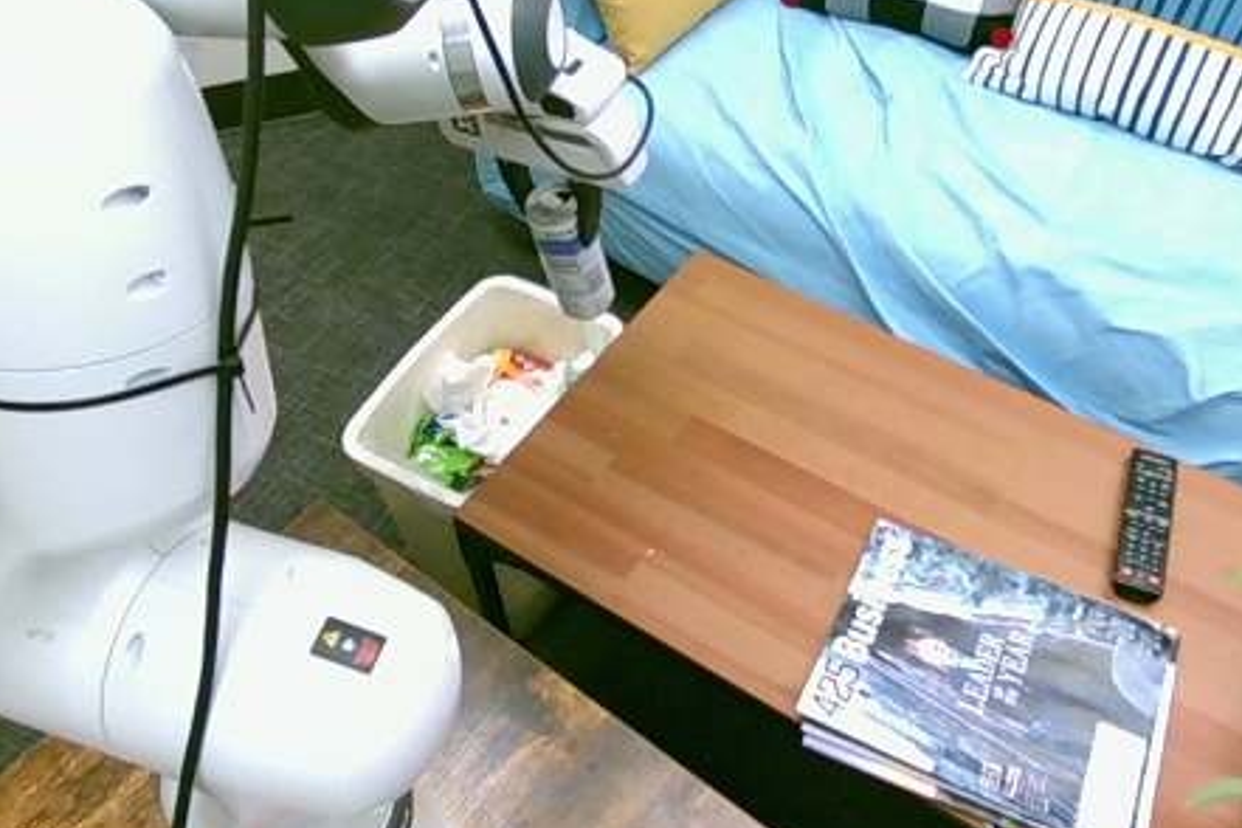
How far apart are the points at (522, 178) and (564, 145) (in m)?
0.095
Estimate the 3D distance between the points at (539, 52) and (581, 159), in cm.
17.8
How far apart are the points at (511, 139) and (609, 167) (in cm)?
10.1
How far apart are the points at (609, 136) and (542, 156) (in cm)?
9.0
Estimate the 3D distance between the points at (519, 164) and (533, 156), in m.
0.042
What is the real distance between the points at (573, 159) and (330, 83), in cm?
24.0
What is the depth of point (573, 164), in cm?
94.6
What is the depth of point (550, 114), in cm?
88.8
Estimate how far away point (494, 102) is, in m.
0.784
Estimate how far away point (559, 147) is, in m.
0.940
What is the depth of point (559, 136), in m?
0.933
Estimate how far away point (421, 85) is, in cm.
76.7
